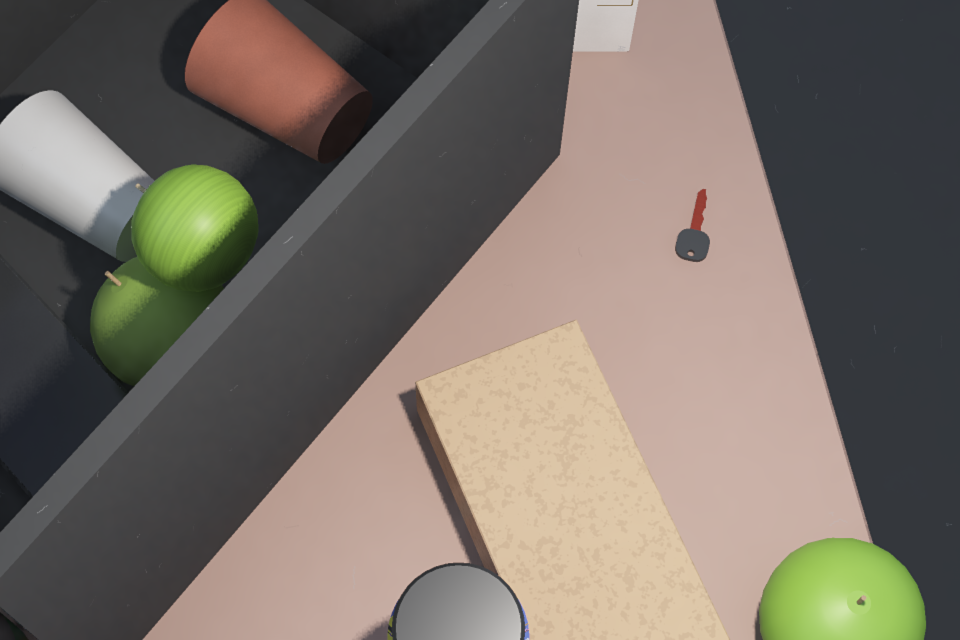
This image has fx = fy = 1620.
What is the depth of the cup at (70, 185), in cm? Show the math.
Physical size: about 5.6 cm
Endpoints: (51, 219), (102, 132)
Apparent size = sqrt((102 - 51)^2 + (219 - 132)^2) = 101 px
Depth = focal length * physical size / apparent size = 1620 * 5.6 / 101 = 89.8 cm
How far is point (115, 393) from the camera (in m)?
0.892
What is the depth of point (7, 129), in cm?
89.2
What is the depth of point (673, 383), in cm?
91.1
